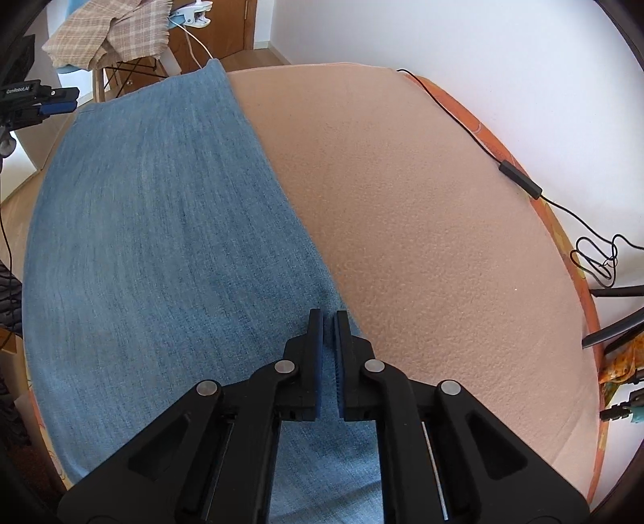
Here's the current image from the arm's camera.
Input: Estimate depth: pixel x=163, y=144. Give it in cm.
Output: 16.4 centimetres.
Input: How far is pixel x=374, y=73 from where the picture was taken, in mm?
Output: 303 millimetres.
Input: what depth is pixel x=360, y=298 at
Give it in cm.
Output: 14.4 centimetres.
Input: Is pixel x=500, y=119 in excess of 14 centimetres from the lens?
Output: Yes.
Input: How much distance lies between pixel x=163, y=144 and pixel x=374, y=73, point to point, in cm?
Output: 31.9 centimetres.
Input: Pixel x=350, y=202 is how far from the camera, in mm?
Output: 175 millimetres.
